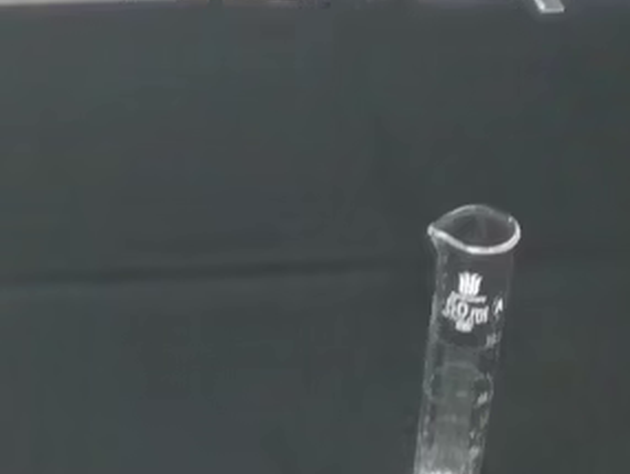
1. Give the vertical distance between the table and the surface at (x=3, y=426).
0.000 m
